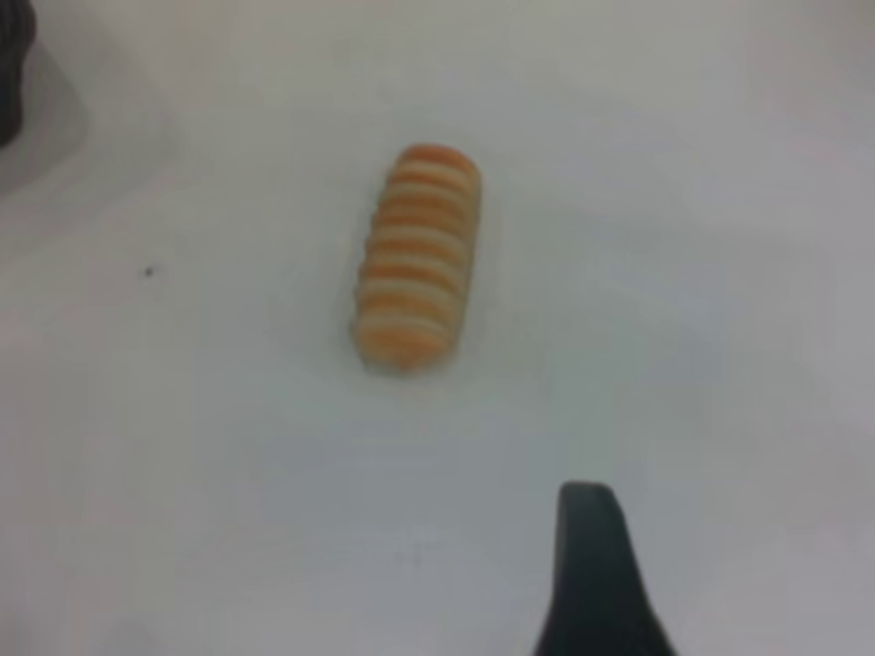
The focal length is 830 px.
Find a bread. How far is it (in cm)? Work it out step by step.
Location: (417, 261)
Edge pixels: (363, 250), (472, 266)
Apparent size = √((472 − 363)² + (266 − 250)²) = 110 px
Real size ≈ 6.5 cm
Distance = focal length × real size / apparent size = 830 × 6.5 / 110 = 49.0 cm
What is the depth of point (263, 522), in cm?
44.6
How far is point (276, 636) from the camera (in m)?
0.422
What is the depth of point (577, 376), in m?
0.490
